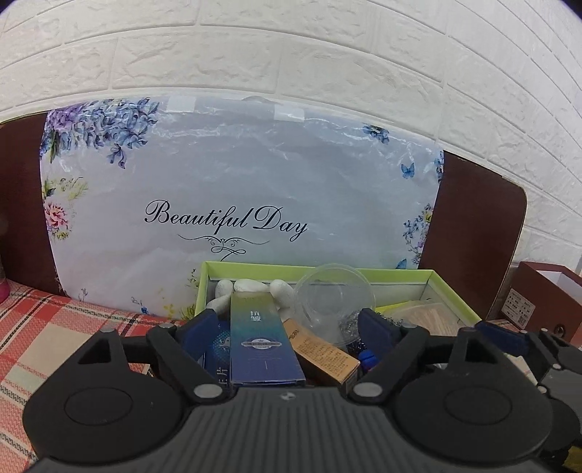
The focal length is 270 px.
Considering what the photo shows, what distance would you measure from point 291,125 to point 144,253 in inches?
8.17

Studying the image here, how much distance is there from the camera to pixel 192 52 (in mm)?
218

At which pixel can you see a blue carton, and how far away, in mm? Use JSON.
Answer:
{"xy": [260, 346], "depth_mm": 158}

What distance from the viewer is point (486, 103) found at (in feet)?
0.852

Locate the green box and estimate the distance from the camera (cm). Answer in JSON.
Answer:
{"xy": [451, 291], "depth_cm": 27.2}

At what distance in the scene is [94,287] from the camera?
0.938ft

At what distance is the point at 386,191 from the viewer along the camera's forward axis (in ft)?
0.900

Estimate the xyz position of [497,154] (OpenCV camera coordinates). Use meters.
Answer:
(0.308, -0.136, 0.291)

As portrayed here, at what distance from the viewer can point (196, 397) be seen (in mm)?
57

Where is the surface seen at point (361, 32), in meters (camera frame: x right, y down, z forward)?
(0.083, -0.239, 0.222)

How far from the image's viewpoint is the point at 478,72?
9.50 inches

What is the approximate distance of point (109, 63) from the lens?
204mm

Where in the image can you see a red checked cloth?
(44, 328)

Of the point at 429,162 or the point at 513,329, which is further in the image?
the point at 513,329

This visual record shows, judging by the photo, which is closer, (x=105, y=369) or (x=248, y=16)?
(x=105, y=369)

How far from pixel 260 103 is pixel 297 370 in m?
0.231

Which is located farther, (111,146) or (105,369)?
(111,146)

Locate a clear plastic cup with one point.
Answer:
(333,304)

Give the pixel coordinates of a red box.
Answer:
[546, 298]

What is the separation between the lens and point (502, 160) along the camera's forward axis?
295 millimetres

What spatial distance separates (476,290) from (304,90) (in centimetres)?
37.9

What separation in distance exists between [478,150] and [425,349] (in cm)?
34.1
